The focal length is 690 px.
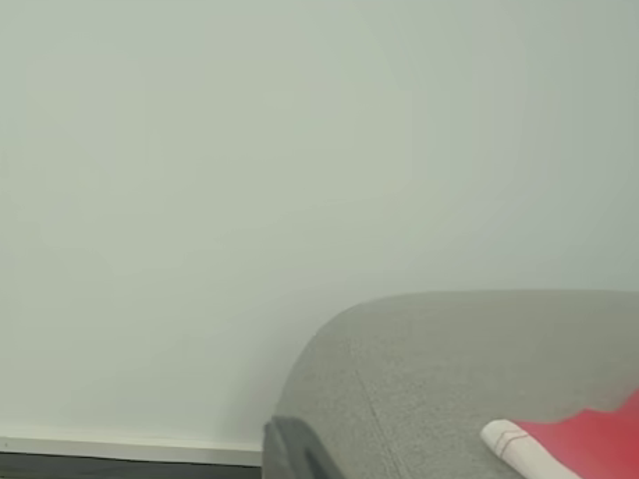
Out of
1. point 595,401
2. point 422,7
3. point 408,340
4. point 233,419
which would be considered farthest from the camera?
point 233,419

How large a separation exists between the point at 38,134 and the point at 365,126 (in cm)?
30.9

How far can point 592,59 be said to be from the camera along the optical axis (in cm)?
71.6

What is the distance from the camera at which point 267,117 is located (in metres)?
0.689

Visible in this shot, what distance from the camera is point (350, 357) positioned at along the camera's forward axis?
0.521 metres

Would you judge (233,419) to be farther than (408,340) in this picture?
Yes

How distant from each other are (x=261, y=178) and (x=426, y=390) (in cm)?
32.4

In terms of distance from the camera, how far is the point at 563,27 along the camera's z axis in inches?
27.64

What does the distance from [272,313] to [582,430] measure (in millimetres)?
424

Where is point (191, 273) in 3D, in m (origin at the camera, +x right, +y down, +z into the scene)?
(-0.133, 0.033, 0.733)

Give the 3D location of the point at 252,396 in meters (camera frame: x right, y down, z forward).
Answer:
(-0.073, 0.180, 0.803)

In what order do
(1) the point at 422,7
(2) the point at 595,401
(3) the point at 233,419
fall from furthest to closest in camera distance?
(3) the point at 233,419 > (1) the point at 422,7 > (2) the point at 595,401

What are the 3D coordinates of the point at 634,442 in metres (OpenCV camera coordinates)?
(0.147, 0.099, 0.369)

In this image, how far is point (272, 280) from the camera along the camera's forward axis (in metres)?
0.753

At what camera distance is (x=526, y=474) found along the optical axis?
1.167 feet

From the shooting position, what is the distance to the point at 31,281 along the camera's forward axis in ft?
2.318

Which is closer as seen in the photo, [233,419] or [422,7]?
[422,7]

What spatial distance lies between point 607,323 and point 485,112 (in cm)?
25.3

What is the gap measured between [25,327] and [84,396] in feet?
0.366

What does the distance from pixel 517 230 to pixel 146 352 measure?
396mm

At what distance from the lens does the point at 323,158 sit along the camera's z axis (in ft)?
2.332

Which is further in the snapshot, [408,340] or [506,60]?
[506,60]

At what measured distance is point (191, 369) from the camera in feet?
2.552
